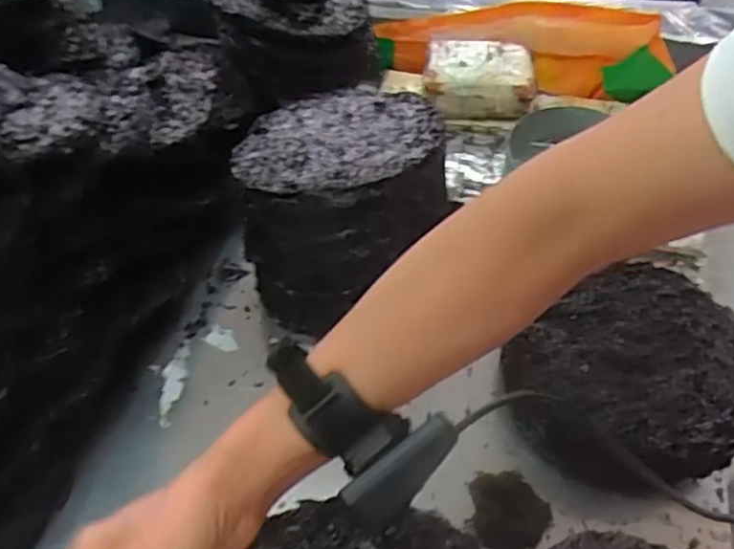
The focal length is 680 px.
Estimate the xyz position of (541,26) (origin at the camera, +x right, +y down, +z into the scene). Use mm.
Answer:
(245, -350, 951)

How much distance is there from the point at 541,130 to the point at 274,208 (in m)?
0.42

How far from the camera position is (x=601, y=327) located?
0.62m

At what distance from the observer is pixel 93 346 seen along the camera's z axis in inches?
23.62

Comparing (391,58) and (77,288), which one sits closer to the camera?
(77,288)

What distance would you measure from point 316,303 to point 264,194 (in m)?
0.12

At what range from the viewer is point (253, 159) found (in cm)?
64.0

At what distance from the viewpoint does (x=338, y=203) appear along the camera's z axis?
57.3 cm

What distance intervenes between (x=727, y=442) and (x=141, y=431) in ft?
1.67

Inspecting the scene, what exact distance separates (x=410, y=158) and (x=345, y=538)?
0.33 metres

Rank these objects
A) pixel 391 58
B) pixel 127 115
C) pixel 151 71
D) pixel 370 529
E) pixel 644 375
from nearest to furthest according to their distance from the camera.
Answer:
pixel 370 529 < pixel 644 375 < pixel 127 115 < pixel 151 71 < pixel 391 58

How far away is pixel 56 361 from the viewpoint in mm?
563

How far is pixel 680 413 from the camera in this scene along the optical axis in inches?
22.19

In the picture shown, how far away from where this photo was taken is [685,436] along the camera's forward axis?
21.56 inches

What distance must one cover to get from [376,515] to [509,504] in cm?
18.6

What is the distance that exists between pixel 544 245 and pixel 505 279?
0.03 m

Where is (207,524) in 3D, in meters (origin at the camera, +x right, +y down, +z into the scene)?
(-0.078, 0.122, 0.330)

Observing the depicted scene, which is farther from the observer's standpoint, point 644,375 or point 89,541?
point 644,375

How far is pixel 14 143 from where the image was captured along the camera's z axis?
53.8 cm

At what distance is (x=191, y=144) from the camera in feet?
2.34

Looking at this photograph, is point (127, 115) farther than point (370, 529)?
Yes

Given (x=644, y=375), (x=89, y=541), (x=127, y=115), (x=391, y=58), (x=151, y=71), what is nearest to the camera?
(x=89, y=541)

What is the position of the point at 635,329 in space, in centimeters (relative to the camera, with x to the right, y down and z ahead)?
(24.6, 5.0, 61.7)
